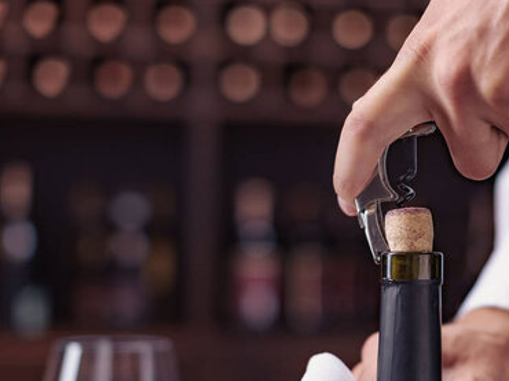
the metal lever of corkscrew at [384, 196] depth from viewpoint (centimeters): 70.8
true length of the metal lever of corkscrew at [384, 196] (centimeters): 6.8
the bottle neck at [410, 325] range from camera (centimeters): 68.8
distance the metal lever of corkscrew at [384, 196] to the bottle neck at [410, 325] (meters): 0.065
